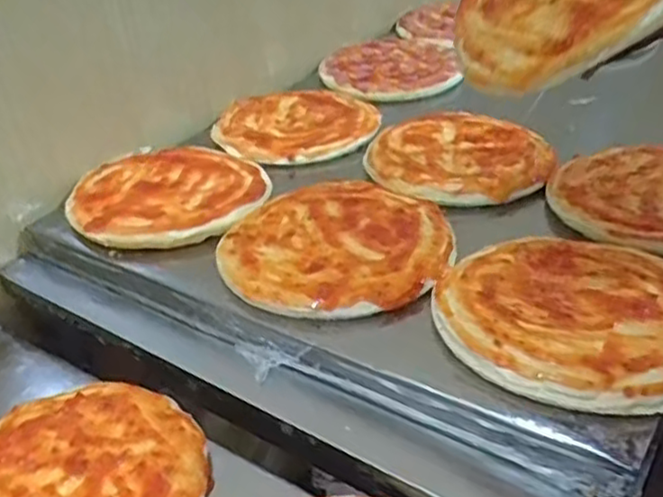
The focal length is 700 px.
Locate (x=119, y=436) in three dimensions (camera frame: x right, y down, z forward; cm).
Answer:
(-15.8, 14.0, 51.8)

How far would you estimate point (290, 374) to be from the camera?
54.7 cm

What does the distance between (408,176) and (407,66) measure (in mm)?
352

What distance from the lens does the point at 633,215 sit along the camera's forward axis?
61.6 centimetres

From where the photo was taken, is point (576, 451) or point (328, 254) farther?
point (328, 254)

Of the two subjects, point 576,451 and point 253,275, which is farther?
point 253,275

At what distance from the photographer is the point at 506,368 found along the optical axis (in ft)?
1.51

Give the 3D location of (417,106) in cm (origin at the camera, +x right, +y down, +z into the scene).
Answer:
(11.5, -19.0, 93.2)

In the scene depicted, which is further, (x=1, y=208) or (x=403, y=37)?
(x=403, y=37)

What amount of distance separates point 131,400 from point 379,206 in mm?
276

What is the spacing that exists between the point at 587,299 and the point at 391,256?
0.509 feet

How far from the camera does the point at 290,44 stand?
0.99 metres

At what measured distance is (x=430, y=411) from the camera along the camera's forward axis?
486 mm

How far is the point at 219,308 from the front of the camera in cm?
57.5

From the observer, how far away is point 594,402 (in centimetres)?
43.8

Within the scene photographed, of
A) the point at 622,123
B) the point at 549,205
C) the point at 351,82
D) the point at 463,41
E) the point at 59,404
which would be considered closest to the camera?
the point at 463,41

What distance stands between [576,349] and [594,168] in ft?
0.97

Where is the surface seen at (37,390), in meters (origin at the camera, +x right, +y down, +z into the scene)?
(-0.261, 0.126, 0.618)

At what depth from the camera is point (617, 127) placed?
1070 mm

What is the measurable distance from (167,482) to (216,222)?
0.24 metres

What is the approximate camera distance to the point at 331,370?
20.72 inches

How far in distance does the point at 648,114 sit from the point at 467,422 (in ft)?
2.46

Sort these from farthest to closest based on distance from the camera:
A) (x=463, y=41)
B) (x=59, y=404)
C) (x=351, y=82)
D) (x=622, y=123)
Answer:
(x=622, y=123) > (x=351, y=82) > (x=59, y=404) > (x=463, y=41)
